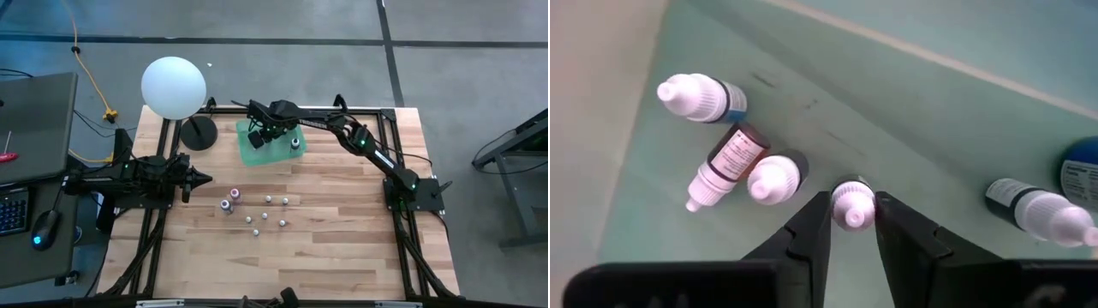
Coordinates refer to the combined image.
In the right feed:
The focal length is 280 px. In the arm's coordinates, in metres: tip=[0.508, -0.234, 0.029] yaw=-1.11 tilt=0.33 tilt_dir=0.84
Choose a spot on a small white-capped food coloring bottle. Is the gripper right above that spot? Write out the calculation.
Small white-capped food coloring bottle: pixel (852, 202)
Going straight down, the gripper lands at: (852, 202)
Error right in the image: about 0.000 m
Error up in the image: about 0.001 m
Image right, in the arm's axes = (cos(yaw), sin(yaw)) = (cos(-1.11), sin(-1.11)) = (0.445, -0.896)
Image up, in the arm's axes = (-sin(yaw), cos(yaw)) = (0.896, 0.445)
Move = error right * image right + error up * image up = 0.000 * (0.445, -0.896) + 0.001 * (0.896, 0.445) = (0.001, 0.000) m
New position = tip + move = (0.508, -0.234) + (0.001, 0.000) = (0.509, -0.234) m
Distance to move = sqrt(0.001^2 + 0.000^2) = 0.001 m
Lined up (within 0.02 m)? 0.001 < 0.02, so yes
